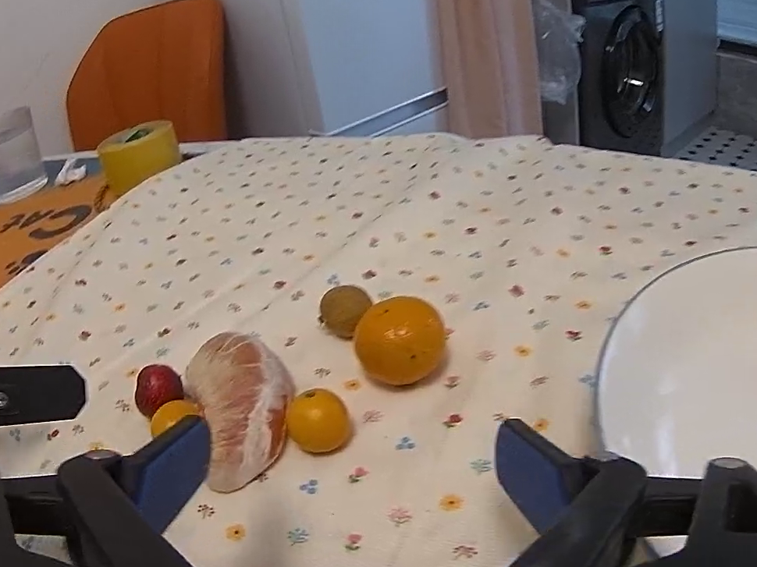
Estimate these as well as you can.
Q: Which way should a wrist camera swing, right or left, to re-center its view from the small red fruit seen at (159,385) to the yellow-green fruit seen at (345,304)?
A: right
Q: If a plate must go to the left of both the yellow-green fruit seen at (345,304) and the small red fruit seen at (159,385) in the image, which one must it go beside, the small red fruit seen at (159,385) or the yellow-green fruit seen at (345,304)?
A: the small red fruit
